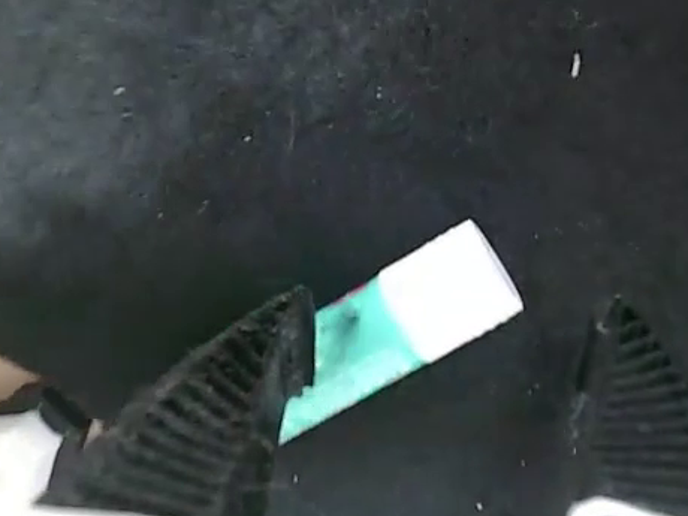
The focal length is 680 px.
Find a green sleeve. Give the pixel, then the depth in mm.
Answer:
(359, 346), 133 mm

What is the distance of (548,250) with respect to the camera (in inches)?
5.66

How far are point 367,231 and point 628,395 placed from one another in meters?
0.07

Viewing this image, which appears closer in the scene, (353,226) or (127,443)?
(127,443)

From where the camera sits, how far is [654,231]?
14.1 centimetres

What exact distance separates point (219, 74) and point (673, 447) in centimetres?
10.4

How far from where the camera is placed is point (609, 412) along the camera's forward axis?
9.6cm

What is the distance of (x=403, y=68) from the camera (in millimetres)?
133

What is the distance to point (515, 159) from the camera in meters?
0.14

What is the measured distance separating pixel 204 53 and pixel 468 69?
0.05 meters

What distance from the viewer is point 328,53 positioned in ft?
0.44

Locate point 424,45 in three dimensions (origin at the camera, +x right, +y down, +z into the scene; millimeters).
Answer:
(16, -42, 131)

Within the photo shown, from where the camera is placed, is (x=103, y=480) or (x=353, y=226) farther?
(x=353, y=226)

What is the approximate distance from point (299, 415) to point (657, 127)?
9.2 cm

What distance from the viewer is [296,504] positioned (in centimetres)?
17.0

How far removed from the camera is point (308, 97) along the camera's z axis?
0.449 ft

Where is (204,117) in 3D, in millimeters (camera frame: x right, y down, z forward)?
(-29, -29, 140)
